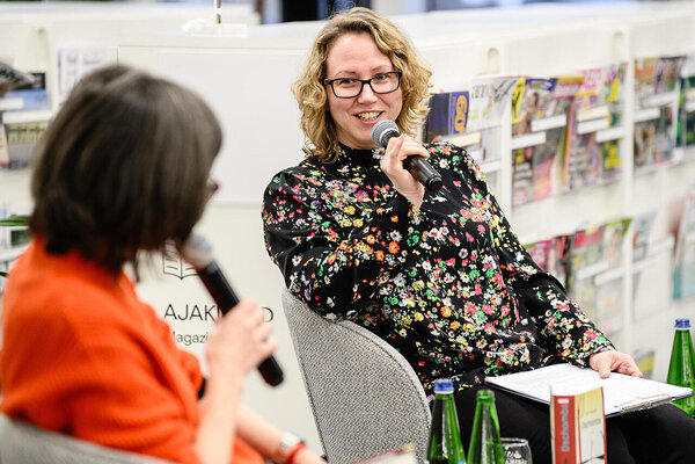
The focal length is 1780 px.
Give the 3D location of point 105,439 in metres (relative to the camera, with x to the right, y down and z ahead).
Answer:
(-0.31, 0.26, 2.26)

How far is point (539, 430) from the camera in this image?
3770 mm

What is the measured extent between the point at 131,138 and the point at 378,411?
5.51 feet

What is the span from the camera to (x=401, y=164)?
364 cm

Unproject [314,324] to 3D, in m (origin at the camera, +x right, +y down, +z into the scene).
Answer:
(-0.07, 0.20, 3.90)

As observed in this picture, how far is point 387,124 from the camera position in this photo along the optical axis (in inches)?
158

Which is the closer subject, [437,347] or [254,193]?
[437,347]

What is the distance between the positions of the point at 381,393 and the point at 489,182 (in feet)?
5.89

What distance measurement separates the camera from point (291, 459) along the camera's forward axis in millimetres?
2932

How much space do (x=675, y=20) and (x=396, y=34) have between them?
148 inches

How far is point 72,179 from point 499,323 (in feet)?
6.45

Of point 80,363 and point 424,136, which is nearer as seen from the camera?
point 80,363

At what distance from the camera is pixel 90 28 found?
6.18 m

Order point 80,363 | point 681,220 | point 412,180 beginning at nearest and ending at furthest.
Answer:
point 80,363
point 412,180
point 681,220

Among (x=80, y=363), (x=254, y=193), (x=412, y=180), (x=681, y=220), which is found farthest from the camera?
(x=681, y=220)

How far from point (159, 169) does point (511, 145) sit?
3.46m

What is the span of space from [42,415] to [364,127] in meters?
2.04

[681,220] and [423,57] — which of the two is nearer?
[423,57]

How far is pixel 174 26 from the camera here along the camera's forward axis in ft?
22.1

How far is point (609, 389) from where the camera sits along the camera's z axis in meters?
3.88

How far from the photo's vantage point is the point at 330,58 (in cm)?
425

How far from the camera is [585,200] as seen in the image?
6.68m

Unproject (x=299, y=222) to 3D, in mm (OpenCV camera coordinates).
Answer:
(-107, -22, 3966)
